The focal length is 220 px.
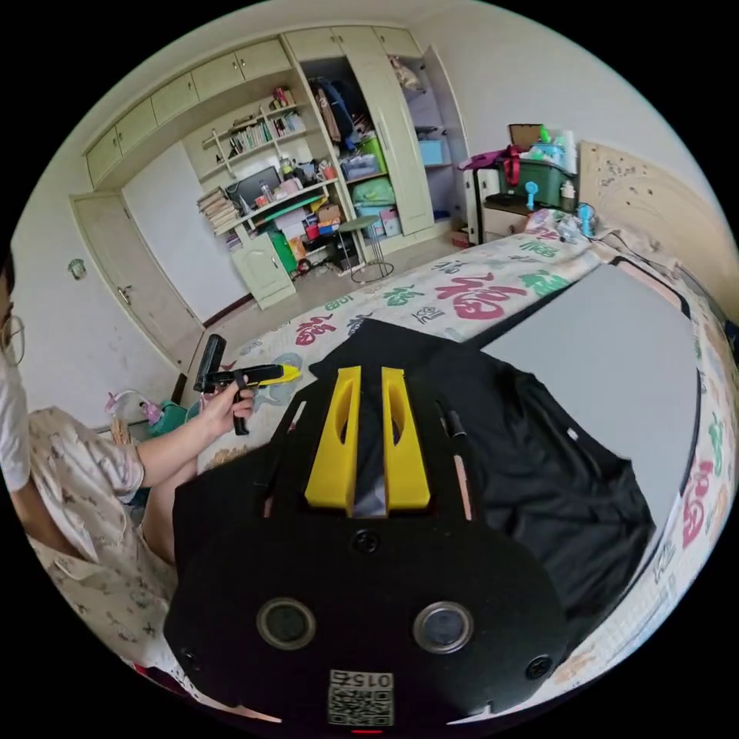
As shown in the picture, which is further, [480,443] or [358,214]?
[358,214]

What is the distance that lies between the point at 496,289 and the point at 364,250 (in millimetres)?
2057

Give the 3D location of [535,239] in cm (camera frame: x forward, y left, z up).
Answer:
(75.9, -82.5, 66.4)

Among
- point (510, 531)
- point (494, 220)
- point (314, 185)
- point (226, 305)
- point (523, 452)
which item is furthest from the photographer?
point (226, 305)

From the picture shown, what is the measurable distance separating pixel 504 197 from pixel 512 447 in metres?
1.976

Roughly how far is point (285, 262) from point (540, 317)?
255.9 centimetres

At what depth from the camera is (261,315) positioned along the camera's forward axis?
2238 mm

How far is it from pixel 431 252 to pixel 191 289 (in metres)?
3.085

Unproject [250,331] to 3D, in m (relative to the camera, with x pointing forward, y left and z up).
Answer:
(2.066, 1.227, 0.444)

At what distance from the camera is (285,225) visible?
80.29 inches

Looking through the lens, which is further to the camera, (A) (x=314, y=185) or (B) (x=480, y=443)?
(A) (x=314, y=185)

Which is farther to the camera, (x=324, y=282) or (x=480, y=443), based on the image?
(x=324, y=282)

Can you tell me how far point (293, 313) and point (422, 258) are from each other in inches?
57.21

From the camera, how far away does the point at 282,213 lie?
1775mm

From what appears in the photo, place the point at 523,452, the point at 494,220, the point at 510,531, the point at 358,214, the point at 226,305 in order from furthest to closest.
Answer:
the point at 226,305
the point at 358,214
the point at 494,220
the point at 523,452
the point at 510,531

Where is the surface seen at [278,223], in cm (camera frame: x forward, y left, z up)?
(198.8, 100.6, 168.4)

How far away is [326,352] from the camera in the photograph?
55.6cm

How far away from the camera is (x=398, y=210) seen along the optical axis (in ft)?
6.657

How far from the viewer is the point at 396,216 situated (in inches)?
84.91

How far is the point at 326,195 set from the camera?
6.015 ft

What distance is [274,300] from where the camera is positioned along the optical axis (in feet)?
7.639

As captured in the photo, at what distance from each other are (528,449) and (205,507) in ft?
1.898

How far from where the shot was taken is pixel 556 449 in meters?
0.229
